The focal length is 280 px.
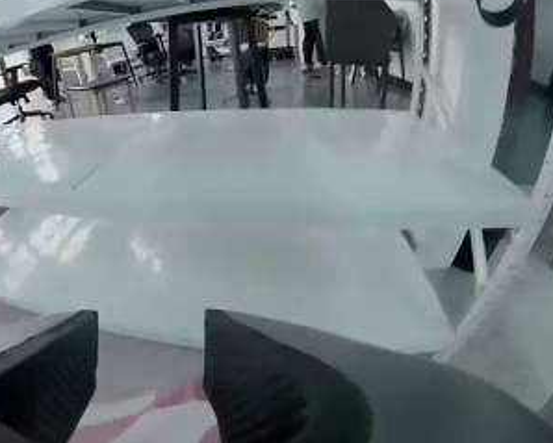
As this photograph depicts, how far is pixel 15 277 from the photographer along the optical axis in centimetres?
74.6

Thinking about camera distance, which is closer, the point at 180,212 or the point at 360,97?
the point at 180,212

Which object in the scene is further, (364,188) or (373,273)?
(373,273)

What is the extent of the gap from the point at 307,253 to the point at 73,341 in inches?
38.86

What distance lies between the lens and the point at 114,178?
1.674 feet

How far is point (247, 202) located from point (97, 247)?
786 mm

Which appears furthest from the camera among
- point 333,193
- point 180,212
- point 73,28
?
point 73,28

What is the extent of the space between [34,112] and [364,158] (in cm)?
314.1

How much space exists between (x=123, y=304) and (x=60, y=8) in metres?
0.809

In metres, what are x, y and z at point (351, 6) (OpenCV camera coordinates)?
(0.508, -1.119, 1.366)

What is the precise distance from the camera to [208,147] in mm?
670

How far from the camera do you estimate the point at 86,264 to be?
865mm

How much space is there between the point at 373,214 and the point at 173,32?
123.6 cm

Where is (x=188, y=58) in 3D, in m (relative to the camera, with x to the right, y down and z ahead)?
(-1.150, -2.419, 3.605)

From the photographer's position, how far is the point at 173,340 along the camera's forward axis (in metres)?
0.739

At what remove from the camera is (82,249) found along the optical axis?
92.0 cm

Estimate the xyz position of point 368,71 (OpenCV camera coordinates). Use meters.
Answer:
(1.274, -1.803, 3.459)

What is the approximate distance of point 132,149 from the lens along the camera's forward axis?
63.8cm

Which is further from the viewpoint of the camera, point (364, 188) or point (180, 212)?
point (364, 188)

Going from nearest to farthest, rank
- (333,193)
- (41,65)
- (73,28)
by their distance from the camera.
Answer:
(333,193) → (73,28) → (41,65)

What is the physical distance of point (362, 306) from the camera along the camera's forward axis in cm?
88.7

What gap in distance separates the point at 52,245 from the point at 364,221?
1.107 m

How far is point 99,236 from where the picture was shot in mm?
990
